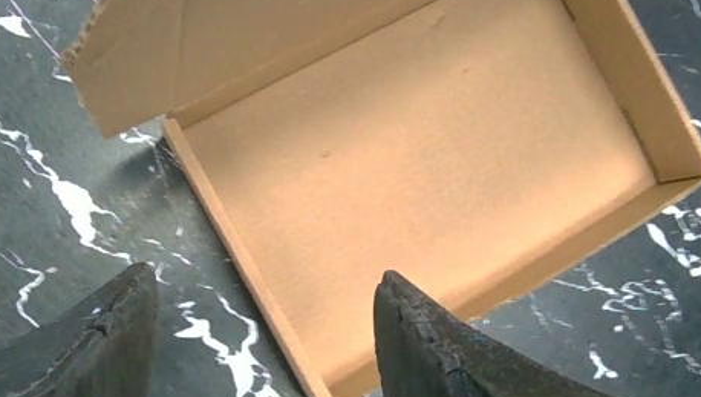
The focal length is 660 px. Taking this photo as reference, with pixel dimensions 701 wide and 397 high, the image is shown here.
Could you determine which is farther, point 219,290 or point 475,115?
point 475,115

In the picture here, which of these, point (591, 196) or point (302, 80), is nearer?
point (302, 80)

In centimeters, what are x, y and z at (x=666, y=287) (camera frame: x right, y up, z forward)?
(14.8, -4.2, 33.1)

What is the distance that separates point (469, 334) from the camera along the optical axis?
0.108 meters

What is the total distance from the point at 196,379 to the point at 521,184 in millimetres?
169

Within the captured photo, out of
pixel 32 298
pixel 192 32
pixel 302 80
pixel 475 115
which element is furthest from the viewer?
pixel 475 115

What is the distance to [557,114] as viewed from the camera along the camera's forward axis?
1.058 feet

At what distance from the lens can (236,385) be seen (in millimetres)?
272

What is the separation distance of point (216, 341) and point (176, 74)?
12.1cm

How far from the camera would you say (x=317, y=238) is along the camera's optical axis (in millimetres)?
287

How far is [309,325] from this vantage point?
282mm

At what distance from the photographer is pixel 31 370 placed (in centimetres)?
8.4

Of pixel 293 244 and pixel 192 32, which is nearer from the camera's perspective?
pixel 192 32

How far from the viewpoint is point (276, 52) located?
236 mm

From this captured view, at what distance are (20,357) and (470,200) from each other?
241 millimetres

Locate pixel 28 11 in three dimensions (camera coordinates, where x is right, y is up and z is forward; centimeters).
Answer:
(-13.4, 7.8, 26.2)

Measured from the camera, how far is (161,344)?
265 mm

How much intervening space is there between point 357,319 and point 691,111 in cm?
19.7

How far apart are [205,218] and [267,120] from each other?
50 millimetres

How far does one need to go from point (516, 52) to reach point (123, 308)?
0.253 meters

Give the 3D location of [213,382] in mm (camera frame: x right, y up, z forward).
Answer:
(-57, -76, 270)

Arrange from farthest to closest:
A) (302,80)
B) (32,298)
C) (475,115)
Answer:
1. (475,115)
2. (302,80)
3. (32,298)

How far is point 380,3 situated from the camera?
0.838 ft
